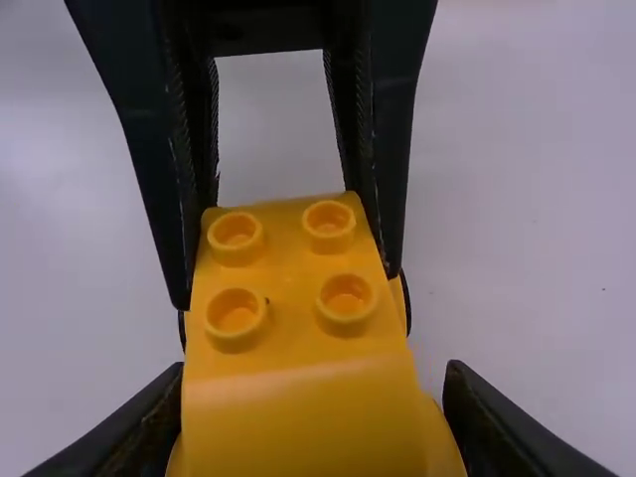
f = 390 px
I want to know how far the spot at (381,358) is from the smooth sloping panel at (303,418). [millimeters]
15 mm
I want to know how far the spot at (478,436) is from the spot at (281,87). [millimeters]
208 mm
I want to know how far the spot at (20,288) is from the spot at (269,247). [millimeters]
115 mm
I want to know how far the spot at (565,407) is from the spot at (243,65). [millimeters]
246 mm
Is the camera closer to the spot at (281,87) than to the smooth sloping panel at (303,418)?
no
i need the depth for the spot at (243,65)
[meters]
0.251 m
